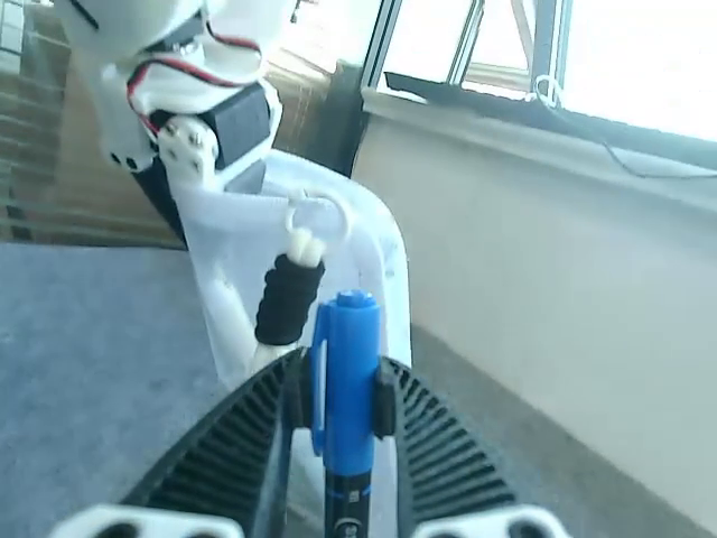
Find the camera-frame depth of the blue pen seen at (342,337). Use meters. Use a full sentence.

In this image, the depth of the blue pen seen at (342,337) is roughly 0.115 meters.

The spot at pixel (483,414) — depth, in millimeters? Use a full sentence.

In camera coordinates, the spot at pixel (483,414) has a depth of 493 millimeters.

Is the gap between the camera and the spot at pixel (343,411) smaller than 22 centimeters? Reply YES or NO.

YES

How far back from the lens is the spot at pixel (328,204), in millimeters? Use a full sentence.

The estimated depth of the spot at pixel (328,204) from the camera is 167 millimeters.

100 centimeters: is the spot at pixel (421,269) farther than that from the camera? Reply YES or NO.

NO

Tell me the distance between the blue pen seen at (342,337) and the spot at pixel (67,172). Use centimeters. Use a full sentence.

The spot at pixel (67,172) lies at a distance from the blue pen seen at (342,337) of about 61.7 centimeters.

